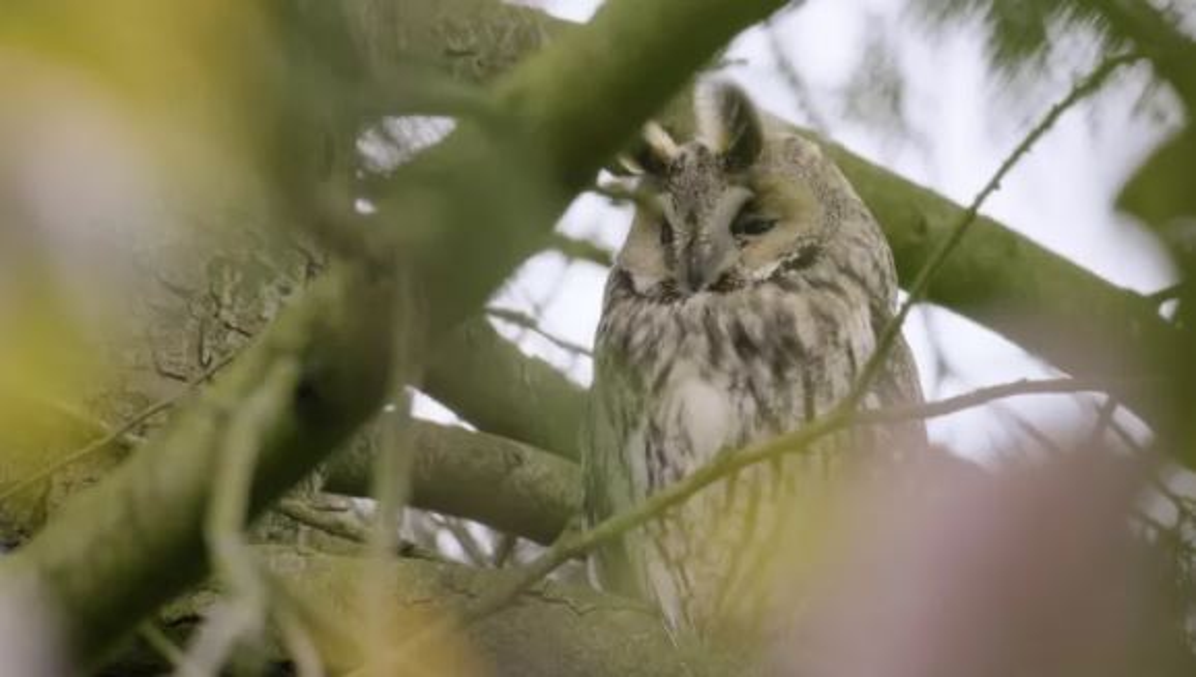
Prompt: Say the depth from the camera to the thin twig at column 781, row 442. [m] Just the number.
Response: 1.60

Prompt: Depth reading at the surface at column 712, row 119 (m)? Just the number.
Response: 2.36

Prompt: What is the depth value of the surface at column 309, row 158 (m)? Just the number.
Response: 1.34

